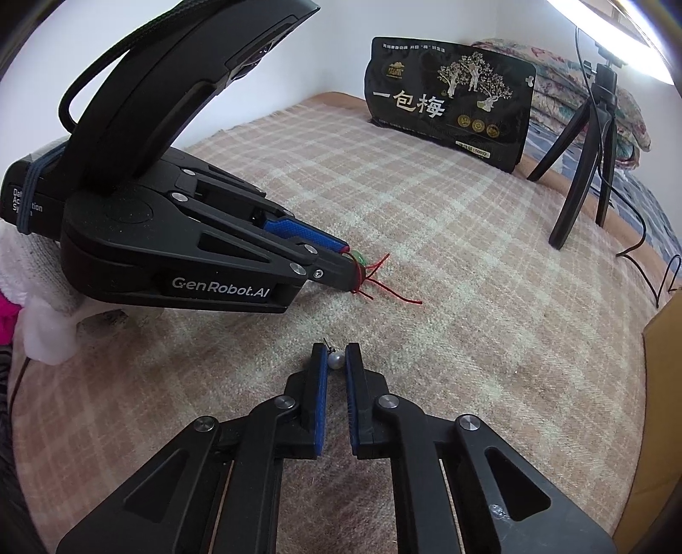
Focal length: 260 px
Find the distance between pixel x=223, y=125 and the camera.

approx. 36.7 centimetres

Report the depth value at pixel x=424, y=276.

approx. 15.0 centimetres

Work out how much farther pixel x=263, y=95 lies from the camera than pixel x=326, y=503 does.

approx. 29.9 centimetres

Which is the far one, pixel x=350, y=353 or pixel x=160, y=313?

pixel x=160, y=313

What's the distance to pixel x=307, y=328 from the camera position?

approx. 13.3 centimetres

